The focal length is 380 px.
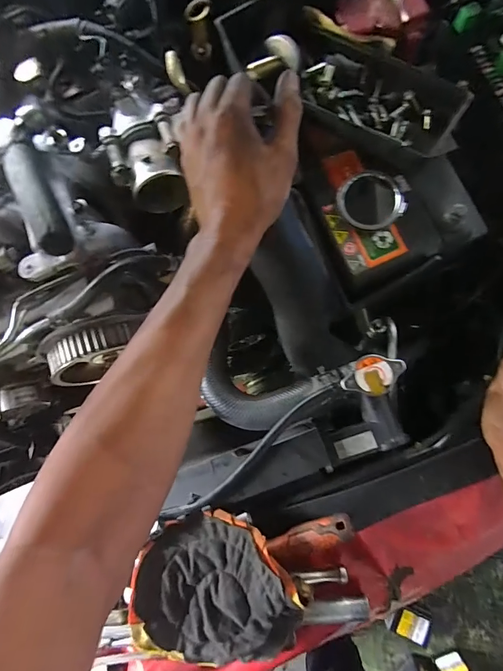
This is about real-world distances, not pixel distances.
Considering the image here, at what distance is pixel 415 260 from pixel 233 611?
1.363ft

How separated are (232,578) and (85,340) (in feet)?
1.013

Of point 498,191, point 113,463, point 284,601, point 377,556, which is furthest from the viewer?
point 498,191

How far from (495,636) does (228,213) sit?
5.527 feet

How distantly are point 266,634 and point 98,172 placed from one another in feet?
1.836

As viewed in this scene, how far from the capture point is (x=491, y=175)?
476 mm

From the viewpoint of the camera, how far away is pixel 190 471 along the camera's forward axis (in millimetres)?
438

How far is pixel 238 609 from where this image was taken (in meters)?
0.390

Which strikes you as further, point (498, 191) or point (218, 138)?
point (498, 191)

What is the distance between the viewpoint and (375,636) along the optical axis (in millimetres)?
1295

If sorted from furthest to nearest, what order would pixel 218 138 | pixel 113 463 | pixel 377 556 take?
pixel 377 556
pixel 218 138
pixel 113 463

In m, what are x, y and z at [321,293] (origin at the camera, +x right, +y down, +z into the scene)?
(0.073, -0.044, 0.392)

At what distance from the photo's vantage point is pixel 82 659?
0.189m

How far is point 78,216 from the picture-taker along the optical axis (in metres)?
0.426

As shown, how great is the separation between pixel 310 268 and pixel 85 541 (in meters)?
0.283

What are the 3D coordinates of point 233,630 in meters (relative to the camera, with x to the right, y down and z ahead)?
(-0.019, 0.310, 0.396)

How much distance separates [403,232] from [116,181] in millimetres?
340

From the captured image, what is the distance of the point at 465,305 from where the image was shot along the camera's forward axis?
0.548 metres

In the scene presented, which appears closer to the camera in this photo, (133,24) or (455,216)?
(455,216)

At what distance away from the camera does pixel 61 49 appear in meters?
0.442

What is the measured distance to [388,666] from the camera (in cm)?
127.0

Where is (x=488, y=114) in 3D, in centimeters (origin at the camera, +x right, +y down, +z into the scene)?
(28.3, -26.4, 44.8)
